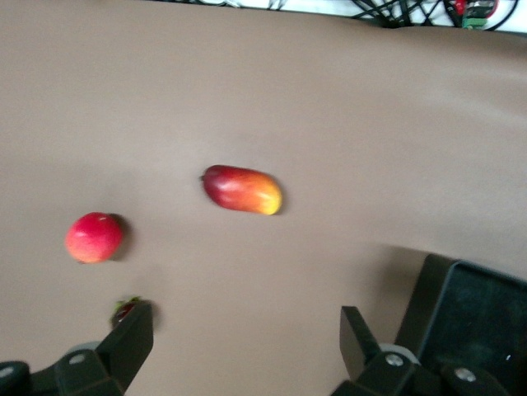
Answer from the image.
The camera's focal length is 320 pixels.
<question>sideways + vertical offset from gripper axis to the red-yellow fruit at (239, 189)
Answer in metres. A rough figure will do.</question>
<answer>In gripper coordinates, pointing the fingers straight at the red-yellow fruit at (239, 189) calls for a shift of 0.03 metres to the left and 0.05 metres up.</answer>
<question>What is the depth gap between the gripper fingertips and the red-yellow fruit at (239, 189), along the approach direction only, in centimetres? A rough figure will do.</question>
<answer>The red-yellow fruit at (239, 189) is 29 centimetres ahead.</answer>
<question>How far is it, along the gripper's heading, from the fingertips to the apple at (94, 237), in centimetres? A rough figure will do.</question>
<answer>The apple at (94, 237): 31 centimetres.</answer>
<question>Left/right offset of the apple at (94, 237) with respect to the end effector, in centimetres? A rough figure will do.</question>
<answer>For the apple at (94, 237): 25 centimetres to the left.</answer>
